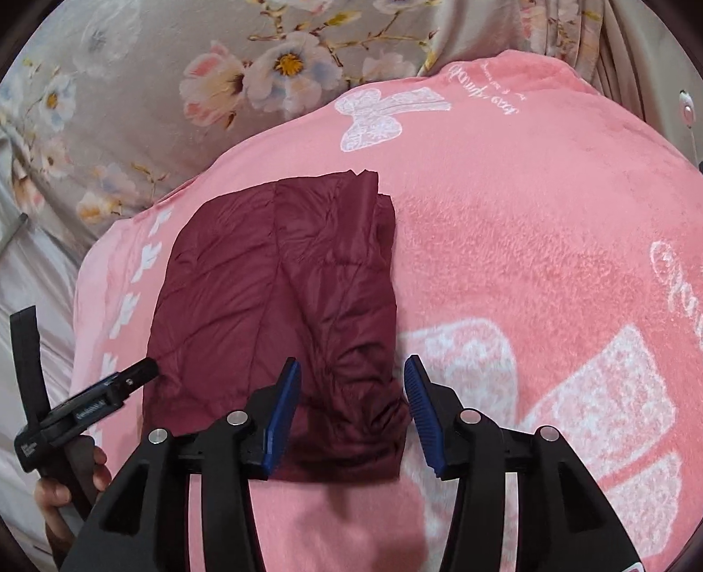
Depth comparison between pixel (295, 255) and pixel (488, 171): which is farther?
pixel (488, 171)
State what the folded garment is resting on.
The folded garment is resting on a pink blanket.
Determine whether pixel (405, 126) or the pink blanket at (530, 264) is closer to the camera.
pink blanket at (530, 264)
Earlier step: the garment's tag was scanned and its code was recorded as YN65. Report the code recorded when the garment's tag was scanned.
The code recorded from the garment's tag was YN65.
whether pixel (462, 450) is farther from the viewer than pixel (337, 338)
(yes/no)
no
How far off is the folded maroon jacket at (279, 318) from whoever took this picture? Give it in centimetres.
17.4
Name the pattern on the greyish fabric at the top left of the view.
Flowers with branches
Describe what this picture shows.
A folded maroon garment lies on a pink blanket in front of black gripper jaws, with a hand holding a black device at the left and floral fabric behind.
